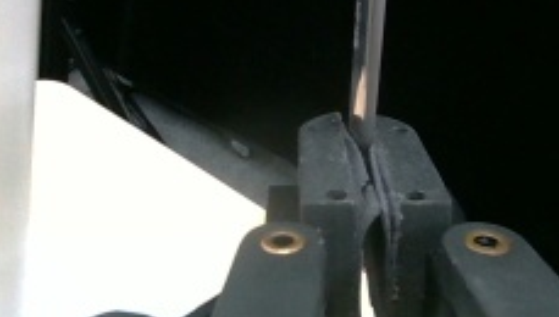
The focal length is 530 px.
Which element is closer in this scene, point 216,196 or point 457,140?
point 216,196

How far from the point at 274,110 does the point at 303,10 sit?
0.236 meters

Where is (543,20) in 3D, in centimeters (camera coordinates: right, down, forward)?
(41.8, -21.9, 80.8)

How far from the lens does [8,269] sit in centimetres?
20.7

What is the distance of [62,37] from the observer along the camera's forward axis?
1284 mm

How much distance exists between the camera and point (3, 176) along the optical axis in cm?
17.9

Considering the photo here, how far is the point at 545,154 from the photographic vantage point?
90.3 centimetres

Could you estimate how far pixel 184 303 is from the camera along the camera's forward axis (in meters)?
0.323

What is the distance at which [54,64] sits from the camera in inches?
51.49

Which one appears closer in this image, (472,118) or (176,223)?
(176,223)

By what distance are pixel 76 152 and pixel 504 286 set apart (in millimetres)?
398

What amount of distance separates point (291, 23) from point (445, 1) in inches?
12.07

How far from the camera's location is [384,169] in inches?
3.60

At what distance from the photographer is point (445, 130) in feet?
3.147

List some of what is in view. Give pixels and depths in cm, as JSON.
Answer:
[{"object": "stand pole", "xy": [1, 76], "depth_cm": 15.4}]

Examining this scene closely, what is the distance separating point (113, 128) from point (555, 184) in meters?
0.788

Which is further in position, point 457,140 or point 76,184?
point 457,140

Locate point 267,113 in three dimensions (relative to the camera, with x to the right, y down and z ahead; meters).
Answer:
(-0.025, -0.100, 1.157)
